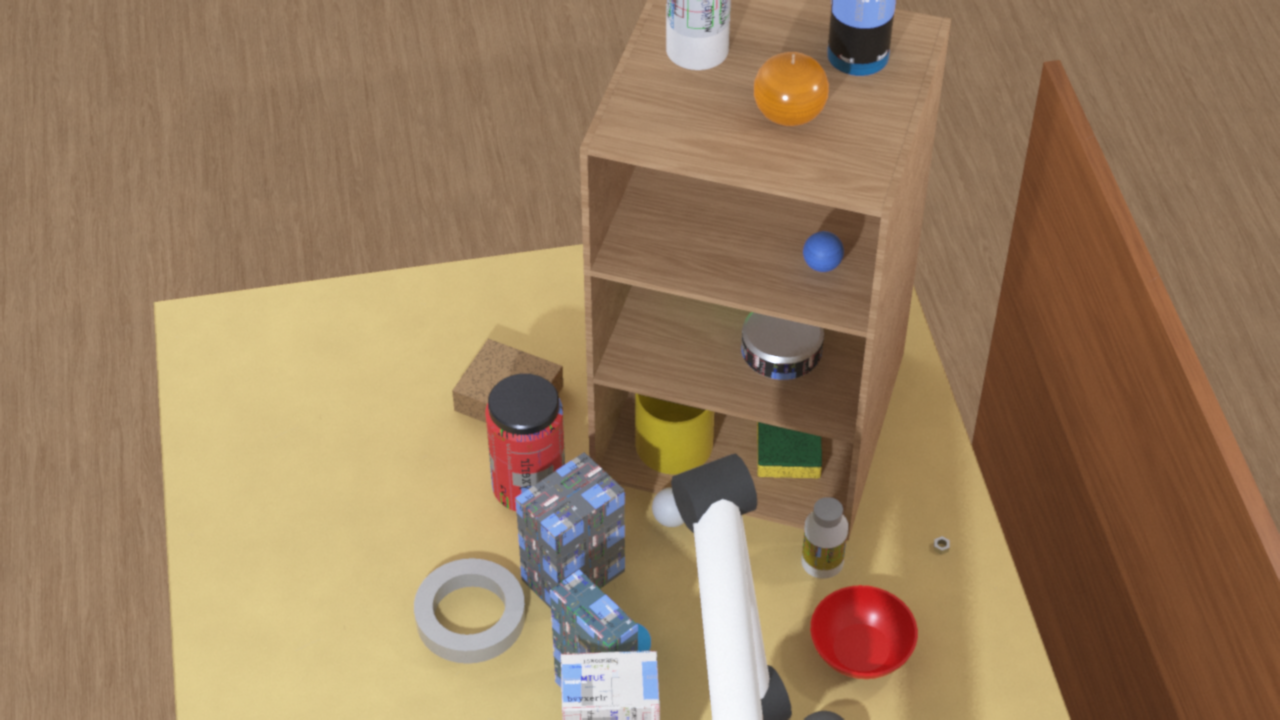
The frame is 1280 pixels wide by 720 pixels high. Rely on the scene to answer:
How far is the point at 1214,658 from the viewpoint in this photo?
7.417ft

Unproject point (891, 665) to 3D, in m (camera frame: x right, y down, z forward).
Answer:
(0.257, 0.312, 2.211)

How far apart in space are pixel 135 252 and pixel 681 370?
172.0 centimetres

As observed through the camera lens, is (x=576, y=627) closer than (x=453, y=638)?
Yes

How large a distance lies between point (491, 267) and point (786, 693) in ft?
2.564

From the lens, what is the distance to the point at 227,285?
143.89 inches

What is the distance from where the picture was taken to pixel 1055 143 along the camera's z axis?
2536mm

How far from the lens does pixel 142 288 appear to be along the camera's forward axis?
365.0cm

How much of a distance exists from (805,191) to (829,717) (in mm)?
530

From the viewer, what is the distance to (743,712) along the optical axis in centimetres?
178.9

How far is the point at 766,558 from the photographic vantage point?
2312 mm

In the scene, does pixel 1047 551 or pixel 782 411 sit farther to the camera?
pixel 1047 551

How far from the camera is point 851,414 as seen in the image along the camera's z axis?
87.32 inches

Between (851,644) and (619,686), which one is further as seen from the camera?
(851,644)

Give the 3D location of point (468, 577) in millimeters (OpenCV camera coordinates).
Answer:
(-180, 229, 2275)

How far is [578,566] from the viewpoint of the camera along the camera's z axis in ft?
7.293

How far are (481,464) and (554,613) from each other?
0.327 m
